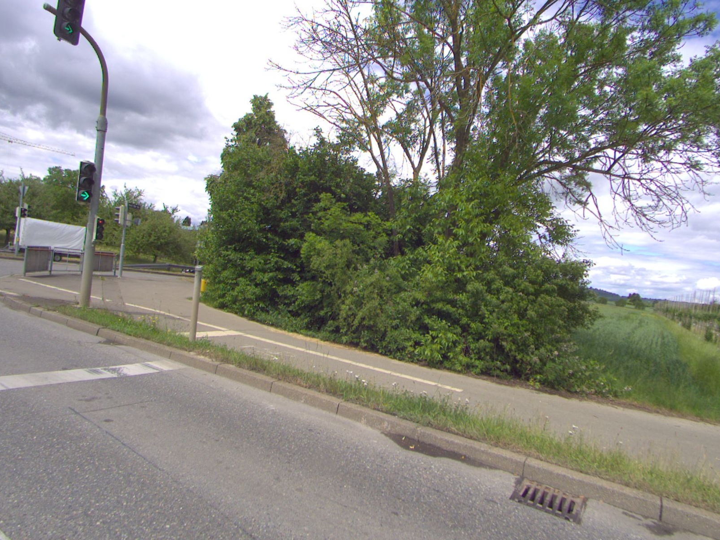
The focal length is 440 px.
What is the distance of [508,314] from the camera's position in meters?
10.0

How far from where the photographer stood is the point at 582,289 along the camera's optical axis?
421 inches

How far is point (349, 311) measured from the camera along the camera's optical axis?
10.8 m

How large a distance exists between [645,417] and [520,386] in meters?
2.25

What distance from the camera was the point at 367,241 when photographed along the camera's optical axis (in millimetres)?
11703

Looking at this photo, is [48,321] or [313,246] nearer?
[48,321]

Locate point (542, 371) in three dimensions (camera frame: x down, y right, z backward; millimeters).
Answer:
(2168, 4072, -9813)

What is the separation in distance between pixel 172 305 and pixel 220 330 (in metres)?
4.23

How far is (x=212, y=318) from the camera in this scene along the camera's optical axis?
12191mm

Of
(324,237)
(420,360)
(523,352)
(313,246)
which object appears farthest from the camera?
(324,237)

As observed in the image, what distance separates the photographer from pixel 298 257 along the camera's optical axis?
13.8 m

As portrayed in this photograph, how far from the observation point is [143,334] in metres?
7.26

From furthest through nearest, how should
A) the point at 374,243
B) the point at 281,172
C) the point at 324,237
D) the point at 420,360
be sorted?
1. the point at 281,172
2. the point at 374,243
3. the point at 324,237
4. the point at 420,360

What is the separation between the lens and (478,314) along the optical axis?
10389mm

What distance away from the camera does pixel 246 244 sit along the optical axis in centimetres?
1422

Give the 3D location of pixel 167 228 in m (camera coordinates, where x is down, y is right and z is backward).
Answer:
(-4.17, -19.98, -46.28)

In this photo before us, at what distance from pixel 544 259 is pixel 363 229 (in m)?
4.56

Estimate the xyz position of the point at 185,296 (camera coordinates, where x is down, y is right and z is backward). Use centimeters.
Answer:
(98, -671, -1705)

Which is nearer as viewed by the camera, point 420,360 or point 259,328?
point 420,360

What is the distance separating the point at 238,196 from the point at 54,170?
5844 centimetres

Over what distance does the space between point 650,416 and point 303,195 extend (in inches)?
400

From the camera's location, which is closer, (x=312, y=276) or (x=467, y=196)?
(x=467, y=196)

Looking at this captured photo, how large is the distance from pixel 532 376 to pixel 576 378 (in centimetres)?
92
